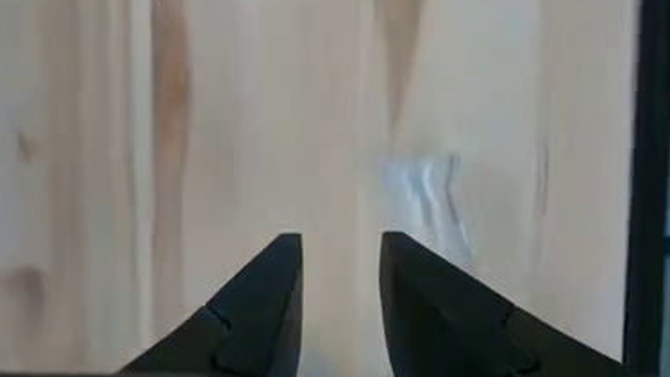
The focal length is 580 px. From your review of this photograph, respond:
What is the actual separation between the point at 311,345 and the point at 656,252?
181 mm

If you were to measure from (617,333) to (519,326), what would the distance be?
266 millimetres

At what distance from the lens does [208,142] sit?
242mm

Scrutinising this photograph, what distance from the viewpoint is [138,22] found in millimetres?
229

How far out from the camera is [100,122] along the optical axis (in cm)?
23.0

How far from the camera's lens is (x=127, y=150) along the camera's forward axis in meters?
0.234

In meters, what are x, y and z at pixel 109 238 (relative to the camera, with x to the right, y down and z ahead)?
(-0.094, 0.021, 0.236)

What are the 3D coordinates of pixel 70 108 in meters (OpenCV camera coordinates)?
(-0.108, -0.033, 0.227)

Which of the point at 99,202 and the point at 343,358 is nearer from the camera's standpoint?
the point at 99,202

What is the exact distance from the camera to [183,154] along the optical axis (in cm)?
24.0

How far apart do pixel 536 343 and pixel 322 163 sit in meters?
0.192

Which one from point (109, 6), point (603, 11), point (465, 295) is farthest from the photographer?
point (603, 11)

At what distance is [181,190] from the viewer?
242 mm

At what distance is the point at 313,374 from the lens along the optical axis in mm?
265

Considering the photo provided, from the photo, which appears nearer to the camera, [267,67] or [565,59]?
[267,67]

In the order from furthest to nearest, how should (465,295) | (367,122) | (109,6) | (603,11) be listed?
1. (603,11)
2. (367,122)
3. (109,6)
4. (465,295)

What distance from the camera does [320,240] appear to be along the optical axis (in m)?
0.259

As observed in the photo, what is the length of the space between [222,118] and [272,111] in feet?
0.071

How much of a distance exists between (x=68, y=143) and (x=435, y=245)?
16.7 centimetres

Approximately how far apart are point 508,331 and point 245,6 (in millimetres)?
201

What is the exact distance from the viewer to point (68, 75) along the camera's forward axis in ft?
0.738

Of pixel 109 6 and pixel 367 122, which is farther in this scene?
pixel 367 122

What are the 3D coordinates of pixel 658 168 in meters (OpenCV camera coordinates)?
(0.160, -0.010, 0.298)
